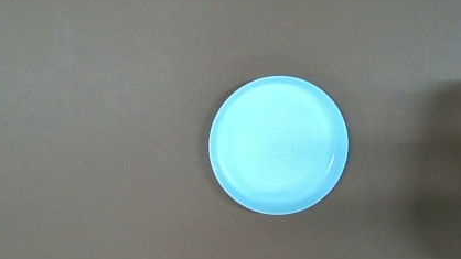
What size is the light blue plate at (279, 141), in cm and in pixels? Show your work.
True size ≈ 18.6 cm
Opposite edges: (279, 76), (279, 214)
Size in the image = 214 - 76 = 138 px
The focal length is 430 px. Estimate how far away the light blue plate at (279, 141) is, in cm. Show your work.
Depth = focal length × true size / size in the image = 430 × 18.6 / 138 = 58.0 cm
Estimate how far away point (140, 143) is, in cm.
58.8
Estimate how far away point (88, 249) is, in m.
0.604
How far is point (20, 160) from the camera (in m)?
0.590
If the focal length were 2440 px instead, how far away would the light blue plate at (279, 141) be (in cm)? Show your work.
Depth = focal length × true size / size in the image = 2440 × 18.6 / 138 = 328.9 cm
